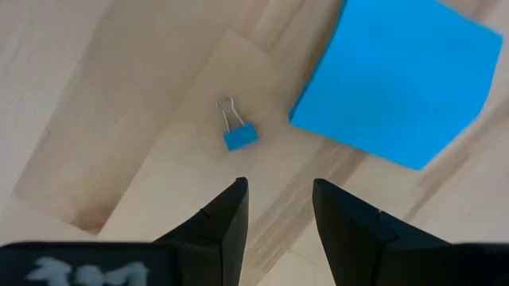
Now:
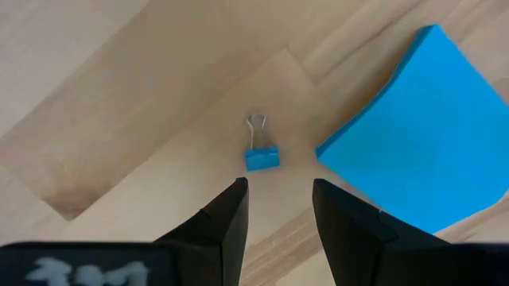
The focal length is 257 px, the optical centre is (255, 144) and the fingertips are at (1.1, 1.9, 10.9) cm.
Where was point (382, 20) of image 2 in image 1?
out of view
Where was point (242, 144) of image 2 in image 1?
[219, 127]
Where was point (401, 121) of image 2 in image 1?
[355, 66]
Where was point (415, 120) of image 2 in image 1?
[369, 61]
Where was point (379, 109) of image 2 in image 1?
[331, 60]
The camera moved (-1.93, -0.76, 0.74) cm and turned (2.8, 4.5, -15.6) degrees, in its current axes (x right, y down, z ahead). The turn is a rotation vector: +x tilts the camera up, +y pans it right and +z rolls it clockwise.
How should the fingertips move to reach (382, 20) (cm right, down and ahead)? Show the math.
Same point in image 1: out of view, so can't triangulate
Depth by eye ≈ 10.8 cm
Right of the camera = (x - centre x) * depth / focal length = (382 - 255) * 10.8 / 257 = 5.3 cm
Down from the camera = (y - centre y) * depth / focal length = (20 - 144) * 10.8 / 257 = -5.2 cm
From the fingertips = (right, down, depth) - fingertips = (5.3, -5.2, 10.8) - (1.1, 1.9, 10.9) = (4.2, -7.1, -0.1) cm
Between the fingers? no
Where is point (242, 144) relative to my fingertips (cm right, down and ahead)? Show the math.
Same point in image 1: (219, 127)
Lens distortion: small
Without the rotation = (219, 127) rotated by (-2.8, -4.5, 15.6) degrees = (203, 127)
Parallax in x = 203 - 242 = -39 px
Pixels from centre = 203 - 255 = -52 px
Depth = (focal length * move right - pixels from centre * move ahead) / parallax = (257 * (-1.93) - (-52) * 0.74) / (-39) = (-496.01 - (-38.48)) / (-39) = -457.53 / (-39) = 11.7 cm
Right of the camera = (x - centre x) * depth / focal length = (242 - 255) * 11.7 / 257 = -0.6 cm
Down from the camera = (y - centre y) * depth / focal length = (144 - 144) * 11.7 / 257 = 0.0 cm
From the fingertips = (right, down, depth) - fingertips = (-0.6, 0.0, 11.7) - (1.1, 1.9, 10.9) = (-1.7, -1.9, 0.8) cm
Between the fingers? maybe
